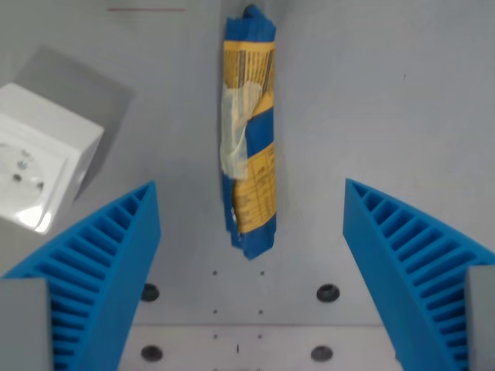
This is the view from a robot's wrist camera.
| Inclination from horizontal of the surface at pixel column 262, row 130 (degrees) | 49 |
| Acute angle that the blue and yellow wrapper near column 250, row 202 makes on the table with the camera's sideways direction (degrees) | 88 |
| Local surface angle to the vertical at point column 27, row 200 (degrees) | 48 |
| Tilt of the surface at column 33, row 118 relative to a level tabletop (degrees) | 88 |
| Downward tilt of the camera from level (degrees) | 66 |
